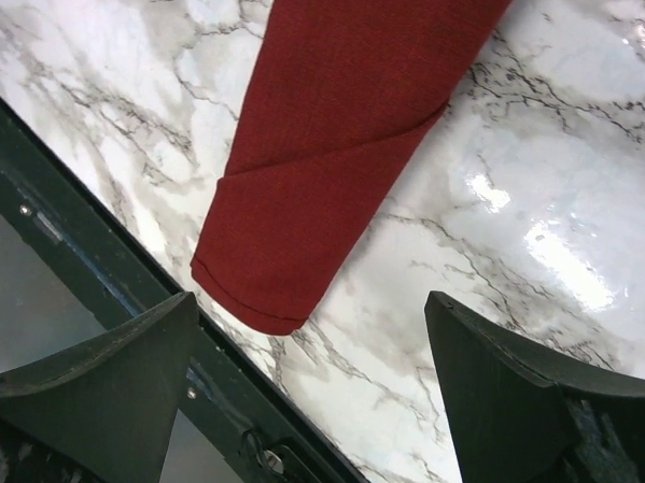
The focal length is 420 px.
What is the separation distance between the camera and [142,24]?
254mm

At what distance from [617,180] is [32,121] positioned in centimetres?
41.2

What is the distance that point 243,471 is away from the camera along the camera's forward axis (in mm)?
419

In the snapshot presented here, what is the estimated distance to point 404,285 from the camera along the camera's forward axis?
0.241 m

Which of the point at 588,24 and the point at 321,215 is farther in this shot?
the point at 321,215

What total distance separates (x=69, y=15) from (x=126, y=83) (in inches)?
2.30

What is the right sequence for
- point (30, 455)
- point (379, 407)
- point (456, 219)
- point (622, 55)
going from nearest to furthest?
1. point (30, 455)
2. point (622, 55)
3. point (456, 219)
4. point (379, 407)

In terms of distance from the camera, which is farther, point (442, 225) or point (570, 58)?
point (442, 225)

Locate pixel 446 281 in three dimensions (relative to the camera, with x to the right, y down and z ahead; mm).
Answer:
(67, 21, 227)

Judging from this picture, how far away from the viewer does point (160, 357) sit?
0.118m

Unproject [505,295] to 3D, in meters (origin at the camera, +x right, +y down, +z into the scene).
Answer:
(0.093, 0.027, 0.214)

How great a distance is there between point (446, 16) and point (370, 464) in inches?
12.02

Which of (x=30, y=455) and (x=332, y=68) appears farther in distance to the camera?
(x=332, y=68)

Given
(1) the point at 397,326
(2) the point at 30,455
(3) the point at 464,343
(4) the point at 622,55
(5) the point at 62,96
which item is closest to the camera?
(2) the point at 30,455

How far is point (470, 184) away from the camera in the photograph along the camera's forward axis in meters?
0.199

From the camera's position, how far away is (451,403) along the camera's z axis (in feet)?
0.400

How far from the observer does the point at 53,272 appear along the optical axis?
1.455 ft

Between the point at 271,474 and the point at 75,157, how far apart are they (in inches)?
12.85

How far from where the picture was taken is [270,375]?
336 millimetres

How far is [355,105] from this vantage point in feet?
0.610

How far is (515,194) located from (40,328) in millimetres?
564

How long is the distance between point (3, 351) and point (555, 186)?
2.464 ft

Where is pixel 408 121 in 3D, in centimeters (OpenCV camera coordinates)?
(3.6, -5.1, 17.7)
